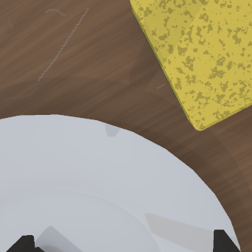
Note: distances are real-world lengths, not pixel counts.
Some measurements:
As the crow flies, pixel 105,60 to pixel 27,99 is 5.3 cm.
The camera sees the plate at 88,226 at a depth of 17.2 cm.
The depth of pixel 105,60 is 15.1 cm.
